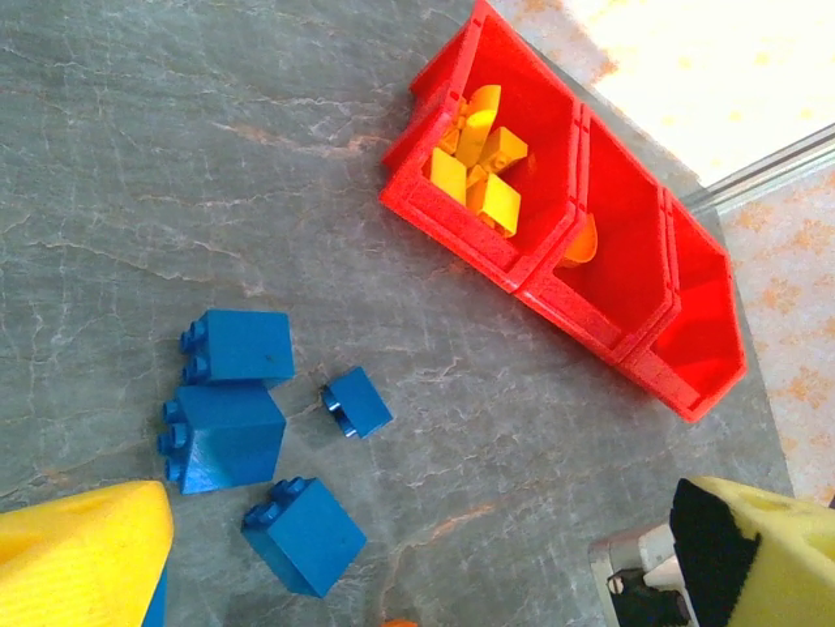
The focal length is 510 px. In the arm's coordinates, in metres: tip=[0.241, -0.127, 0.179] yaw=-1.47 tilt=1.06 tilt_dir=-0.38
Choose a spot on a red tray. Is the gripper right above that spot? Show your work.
Red tray: at (450, 222)
Going straight down, the gripper lands at: (165, 532)
Offset right in the image: about 0.131 m
Offset up in the image: about 0.188 m
Image right, in the arm's axes = (cos(yaw), sin(yaw)) = (cos(-1.47), sin(-1.47)) = (0.101, -0.995)
Image up, in the arm's axes = (-sin(yaw), cos(yaw)) = (0.995, 0.101)
Move = offset right * image right + offset up * image up = 0.131 * (0.101, -0.995) + 0.188 * (0.995, 0.101) = (0.200, -0.111) m
Goal = tip + move = (0.241, -0.127) + (0.200, -0.111) = (0.441, -0.238) m
Distance to move = sqrt(0.200^2 + (-0.111)^2) = 0.229 m
Lined up (within 0.02 m)? 0.229 >= 0.02, so no
